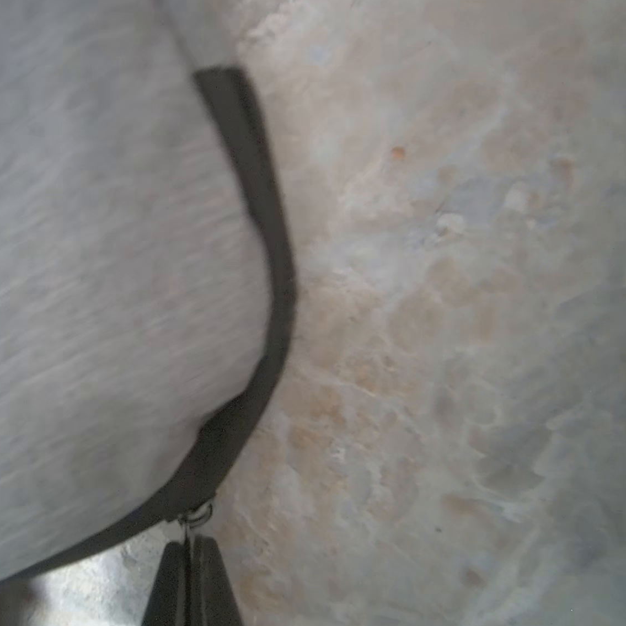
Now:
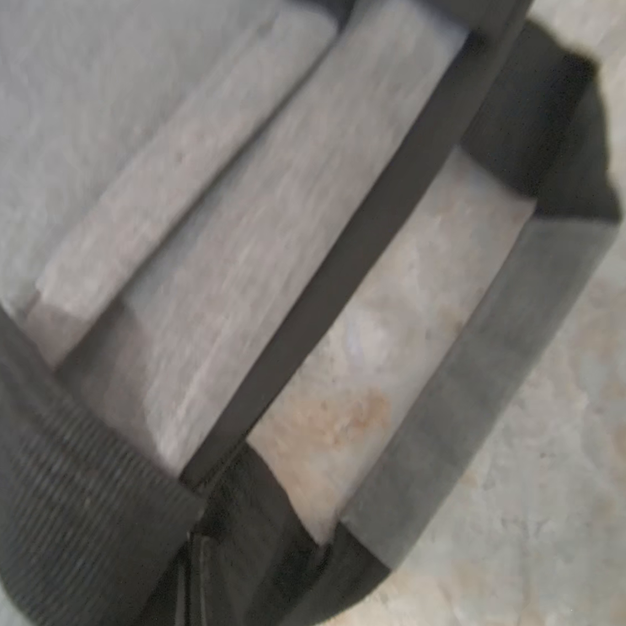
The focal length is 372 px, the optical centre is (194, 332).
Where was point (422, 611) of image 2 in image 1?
out of view
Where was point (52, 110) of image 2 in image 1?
out of view
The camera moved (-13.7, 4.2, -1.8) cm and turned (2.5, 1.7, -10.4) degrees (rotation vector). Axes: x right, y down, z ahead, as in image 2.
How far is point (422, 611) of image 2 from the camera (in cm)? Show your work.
Same point in image 1: out of view, so can't triangulate
Estimated depth ≈ 11.9 cm
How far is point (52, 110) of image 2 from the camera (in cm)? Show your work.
Same point in image 1: out of view, so can't triangulate
Estimated depth ≈ 9.6 cm
